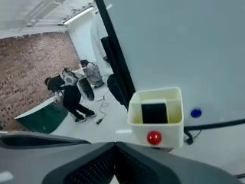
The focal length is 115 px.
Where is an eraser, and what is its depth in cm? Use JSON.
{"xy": [155, 112], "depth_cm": 23.0}
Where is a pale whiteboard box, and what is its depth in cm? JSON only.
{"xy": [172, 133], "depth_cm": 20.8}
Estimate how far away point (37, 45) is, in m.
2.846
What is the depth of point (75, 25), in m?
3.459
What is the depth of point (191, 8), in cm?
17.9
